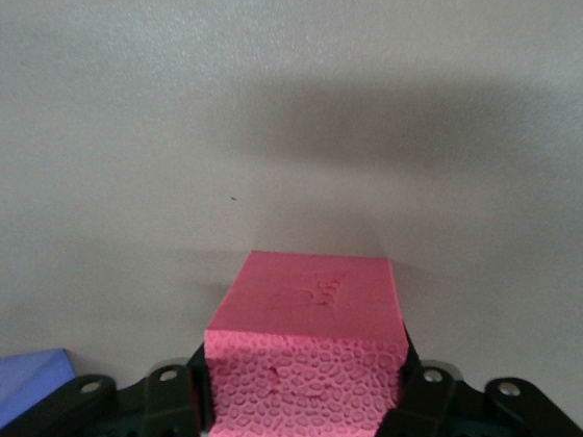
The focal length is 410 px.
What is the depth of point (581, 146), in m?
0.16
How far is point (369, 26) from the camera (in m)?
0.15
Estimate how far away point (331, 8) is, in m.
0.15
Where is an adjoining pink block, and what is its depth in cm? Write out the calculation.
Location: (306, 342)
Opposite edges: (205, 348), (407, 348)
Span in the image = 407 - 205 = 202 px
True span ≈ 6.1 cm
Depth = focal length * true span / span in the image = 410 * 6.1 / 202 = 12.4 cm
